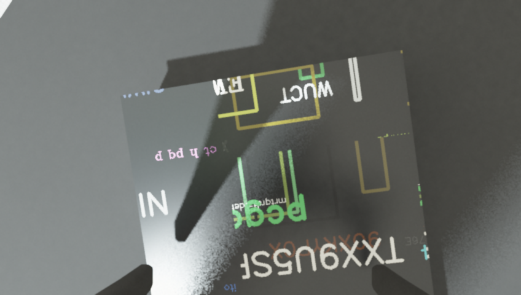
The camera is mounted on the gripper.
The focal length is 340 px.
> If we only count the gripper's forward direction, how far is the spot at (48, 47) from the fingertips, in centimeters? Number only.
4.8
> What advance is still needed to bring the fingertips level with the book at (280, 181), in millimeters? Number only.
12
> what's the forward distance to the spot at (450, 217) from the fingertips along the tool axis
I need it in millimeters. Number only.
36
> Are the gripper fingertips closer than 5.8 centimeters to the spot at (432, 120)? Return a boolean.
false
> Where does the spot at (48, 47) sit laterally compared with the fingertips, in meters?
left 0.114
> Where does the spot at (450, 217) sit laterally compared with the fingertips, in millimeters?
right 93
